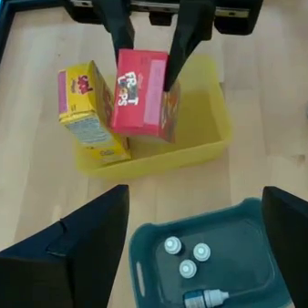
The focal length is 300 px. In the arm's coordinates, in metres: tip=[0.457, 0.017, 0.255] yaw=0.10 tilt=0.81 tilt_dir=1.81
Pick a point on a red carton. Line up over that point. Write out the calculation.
Red carton: pixel (142, 95)
Spot straight below the gripper: (210, 257)
Error right in the picture: about -0.044 m
Error up in the picture: about 0.113 m
Picture right, in the arm's axes = (cos(yaw), sin(yaw)) = (cos(0.10), sin(0.10)) = (0.995, 0.100)
Picture up, in the arm's axes = (-sin(yaw), cos(yaw)) = (-0.100, 0.995)
Move = error right * picture right + error up * picture up = -0.044 * (0.995, 0.100) + 0.113 * (-0.100, 0.995) = (-0.055, 0.108) m
Target = tip + move = (0.457, 0.017) + (-0.055, 0.108) = (0.402, 0.125) m
Length of the move = sqrt((-0.055)^2 + 0.108^2) = 0.121 m
Lined up before moving (within 0.02 m)? 0.121 >= 0.02, so no
